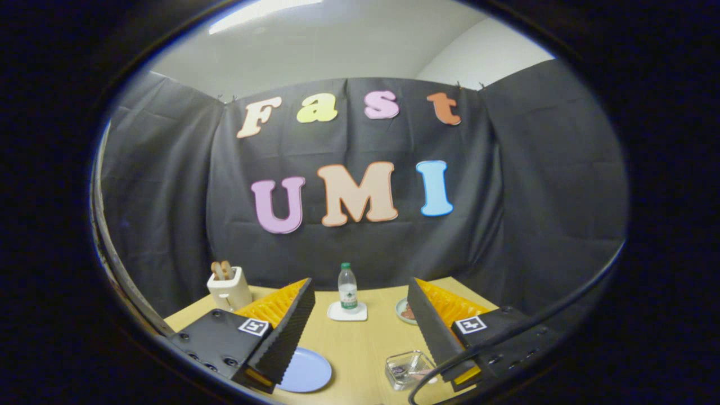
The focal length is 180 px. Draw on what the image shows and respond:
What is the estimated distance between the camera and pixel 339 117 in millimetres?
831

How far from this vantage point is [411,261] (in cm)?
81.4

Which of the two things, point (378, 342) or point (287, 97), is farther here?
point (287, 97)

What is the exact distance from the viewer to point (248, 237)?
2.679ft

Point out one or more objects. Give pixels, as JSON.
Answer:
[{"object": "worktop", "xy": [360, 349]}, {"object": "pale blue plate", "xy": [306, 371]}, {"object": "clear square dish", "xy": [408, 369]}]

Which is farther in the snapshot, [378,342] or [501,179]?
[501,179]

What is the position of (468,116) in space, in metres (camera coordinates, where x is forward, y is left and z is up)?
(0.780, -0.570, 0.593)

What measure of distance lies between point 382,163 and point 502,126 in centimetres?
71.1

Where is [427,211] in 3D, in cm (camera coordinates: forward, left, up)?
(80.8, -28.1, -1.0)

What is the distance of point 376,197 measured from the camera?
2.679 ft

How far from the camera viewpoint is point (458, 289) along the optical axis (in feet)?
2.123

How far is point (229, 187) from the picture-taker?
0.823 metres

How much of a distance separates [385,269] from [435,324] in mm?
775

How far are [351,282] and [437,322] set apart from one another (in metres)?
0.522

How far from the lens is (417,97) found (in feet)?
2.639

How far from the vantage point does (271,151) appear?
831 mm

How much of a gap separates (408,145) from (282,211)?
0.702m

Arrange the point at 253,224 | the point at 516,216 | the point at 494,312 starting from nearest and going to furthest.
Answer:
the point at 494,312 < the point at 516,216 < the point at 253,224
